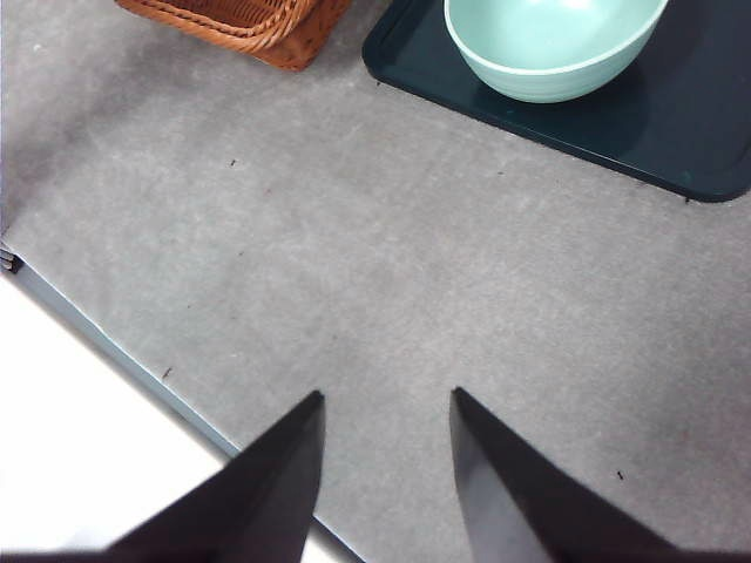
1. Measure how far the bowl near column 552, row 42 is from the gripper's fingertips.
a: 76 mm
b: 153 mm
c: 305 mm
c
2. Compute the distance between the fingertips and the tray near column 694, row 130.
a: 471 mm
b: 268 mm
b
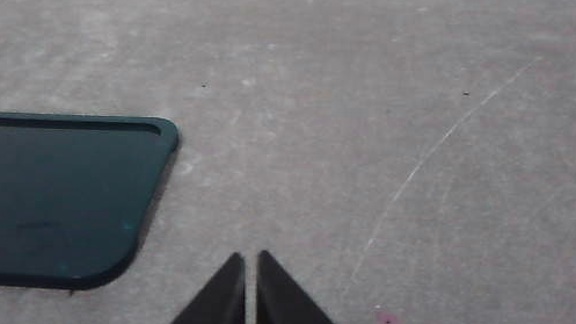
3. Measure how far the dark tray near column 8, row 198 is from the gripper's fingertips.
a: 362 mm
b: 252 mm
b
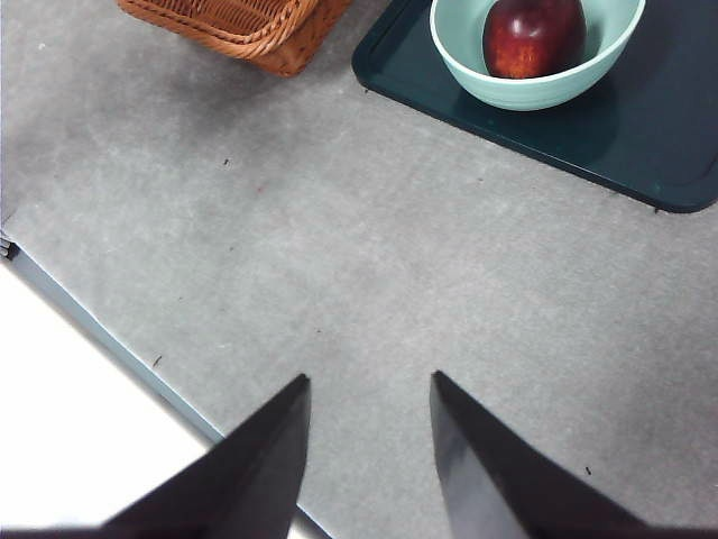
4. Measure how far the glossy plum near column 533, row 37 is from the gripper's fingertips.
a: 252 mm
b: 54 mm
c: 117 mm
a
